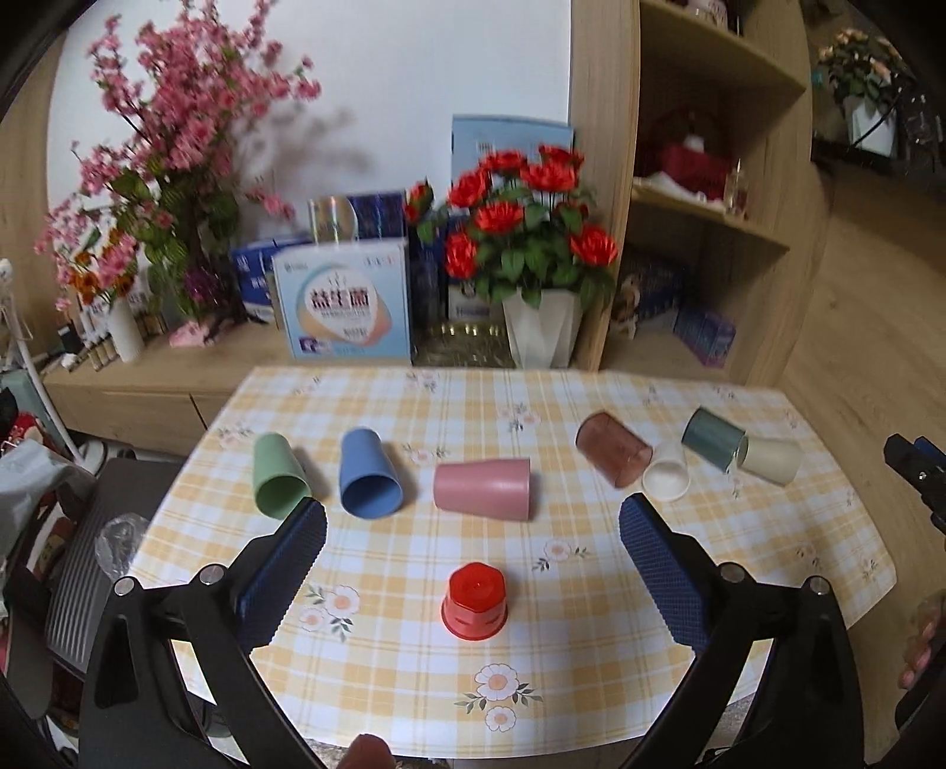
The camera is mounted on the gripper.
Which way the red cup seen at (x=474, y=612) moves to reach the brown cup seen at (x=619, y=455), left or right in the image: right.
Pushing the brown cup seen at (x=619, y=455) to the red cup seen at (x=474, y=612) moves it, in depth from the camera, closer
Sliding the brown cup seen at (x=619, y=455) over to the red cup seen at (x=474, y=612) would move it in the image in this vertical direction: down.
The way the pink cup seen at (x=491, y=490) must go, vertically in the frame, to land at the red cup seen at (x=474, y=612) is down.
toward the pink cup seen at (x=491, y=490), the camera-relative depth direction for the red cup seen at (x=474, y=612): farther
